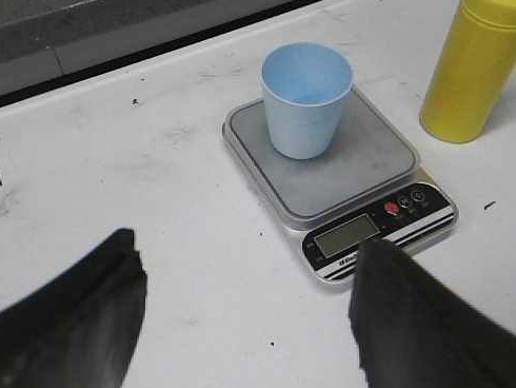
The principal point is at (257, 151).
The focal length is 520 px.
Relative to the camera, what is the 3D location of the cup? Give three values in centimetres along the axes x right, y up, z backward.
(4.3, 6.5, -45.3)
